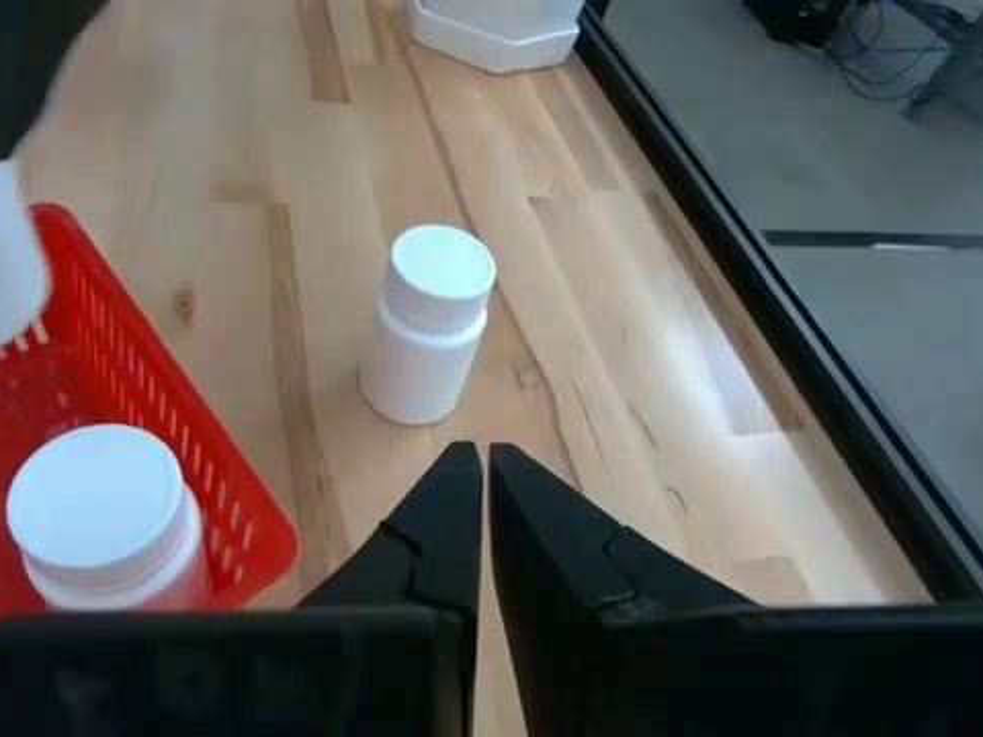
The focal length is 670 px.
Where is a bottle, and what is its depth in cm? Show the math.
Pixel: (431, 306)
Endpoints: (376, 311), (478, 340)
Span in pixels = √((478 - 376)² + (340 - 311)²) = 106 px
True span ≈ 3.7 cm
Distance = focal length × true span / span in pixels = 670 × 3.7 / 106 = 23.4 cm
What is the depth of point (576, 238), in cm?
35.9
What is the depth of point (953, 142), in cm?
269.8
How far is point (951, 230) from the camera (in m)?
2.228
